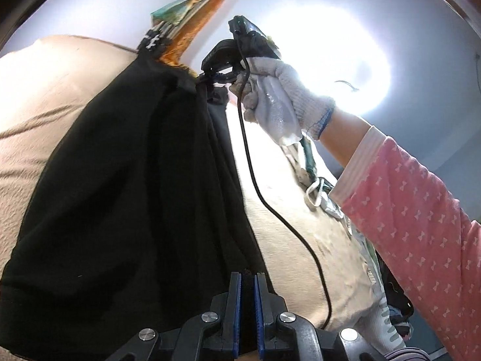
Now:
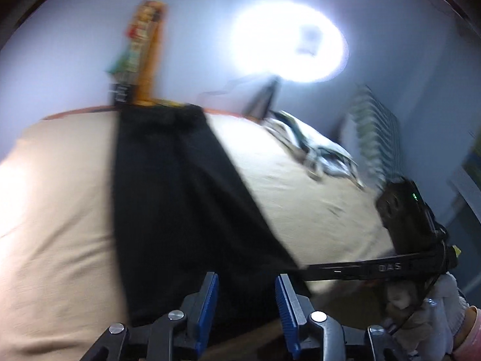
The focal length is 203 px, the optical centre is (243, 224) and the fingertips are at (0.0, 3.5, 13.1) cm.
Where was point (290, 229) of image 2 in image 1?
[274, 252]
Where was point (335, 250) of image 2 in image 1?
[313, 295]
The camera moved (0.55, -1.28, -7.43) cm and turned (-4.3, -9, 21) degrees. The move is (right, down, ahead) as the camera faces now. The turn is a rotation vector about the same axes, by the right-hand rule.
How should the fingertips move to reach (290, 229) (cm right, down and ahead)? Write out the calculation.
Match in image 1: (274, 252)
Lens distortion: small
Corrected for the turn = (274, 252) rotated by (4.3, 9, -21) degrees = (312, 218)
Disparity in x = 312 - 290 = 22 px
Pixels from centre = 312 - 243 = 69 px
Depth = (focal length * move right - pixels from centre * move ahead) / disparity = (203 * 0.55 - 69 * (-7.43)) / 22 = (111.65 - (-512.67)) / 22 = 624.32 / 22 = 28.4 cm
Right of the camera ≈ 6.8 cm
Down from the camera ≈ 0.8 cm
Offset = (right, down, depth) - fingertips = (6.8, 0.8, 28.4) - (0.0, 3.5, 13.1) = (6.8, -2.7, 15.3) cm
If I closed now, would that point be between the fingertips? no
